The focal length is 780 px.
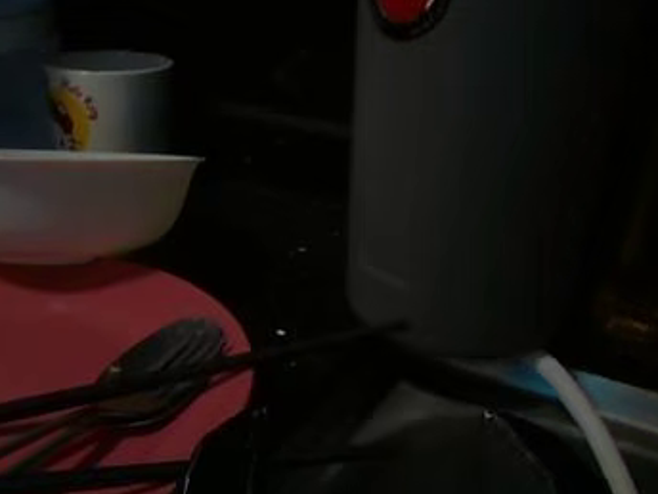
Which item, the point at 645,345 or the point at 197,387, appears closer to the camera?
the point at 197,387

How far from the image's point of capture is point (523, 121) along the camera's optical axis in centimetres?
30.2

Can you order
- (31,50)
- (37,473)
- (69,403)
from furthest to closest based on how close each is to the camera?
1. (31,50)
2. (69,403)
3. (37,473)

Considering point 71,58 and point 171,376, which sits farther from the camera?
point 71,58

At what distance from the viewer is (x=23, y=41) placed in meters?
0.489

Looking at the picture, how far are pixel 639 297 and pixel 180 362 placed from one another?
0.216 m

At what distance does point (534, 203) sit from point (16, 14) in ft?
1.122

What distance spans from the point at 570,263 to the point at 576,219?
0.076 feet

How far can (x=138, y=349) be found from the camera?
31.1 cm

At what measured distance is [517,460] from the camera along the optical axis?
0.093 meters

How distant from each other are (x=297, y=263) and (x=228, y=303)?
6.0 centimetres

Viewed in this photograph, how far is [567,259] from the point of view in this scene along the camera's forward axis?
341 mm

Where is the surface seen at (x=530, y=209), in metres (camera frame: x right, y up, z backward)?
(0.082, 0.015, -0.319)

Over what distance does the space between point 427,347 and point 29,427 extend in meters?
0.174

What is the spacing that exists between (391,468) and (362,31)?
0.623 feet

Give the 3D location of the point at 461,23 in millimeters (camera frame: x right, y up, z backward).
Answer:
(48, 81, -290)

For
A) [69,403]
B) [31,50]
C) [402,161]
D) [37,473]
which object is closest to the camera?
[37,473]

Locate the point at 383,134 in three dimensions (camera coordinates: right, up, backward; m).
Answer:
(0.023, 0.046, -0.329)

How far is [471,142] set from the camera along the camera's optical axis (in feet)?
1.009

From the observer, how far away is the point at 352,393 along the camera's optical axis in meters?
0.345

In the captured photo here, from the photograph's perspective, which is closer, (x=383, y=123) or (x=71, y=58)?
(x=383, y=123)

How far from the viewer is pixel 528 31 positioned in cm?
28.7

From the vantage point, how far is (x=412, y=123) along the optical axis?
0.315m
